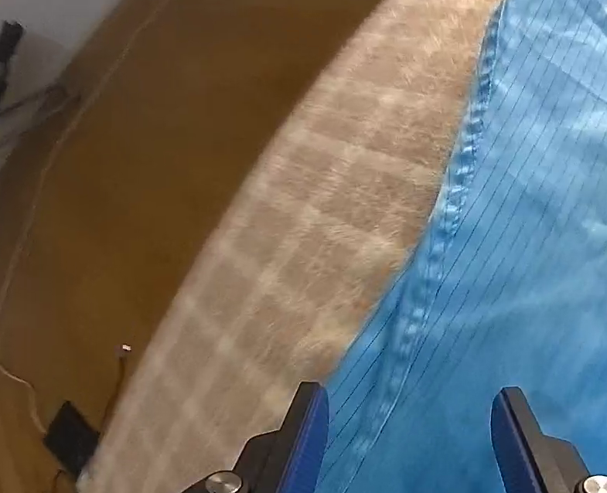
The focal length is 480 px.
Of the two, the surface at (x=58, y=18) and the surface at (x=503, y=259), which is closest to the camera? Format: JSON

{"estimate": "surface at (x=503, y=259)"}

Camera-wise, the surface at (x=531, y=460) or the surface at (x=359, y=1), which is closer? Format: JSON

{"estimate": "surface at (x=531, y=460)"}

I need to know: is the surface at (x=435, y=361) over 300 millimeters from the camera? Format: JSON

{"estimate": false}

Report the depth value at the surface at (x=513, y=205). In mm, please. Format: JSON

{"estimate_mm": 161}

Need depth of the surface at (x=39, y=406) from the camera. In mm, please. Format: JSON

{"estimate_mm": 862}

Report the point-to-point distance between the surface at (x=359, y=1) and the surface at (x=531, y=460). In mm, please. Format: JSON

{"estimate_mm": 827}

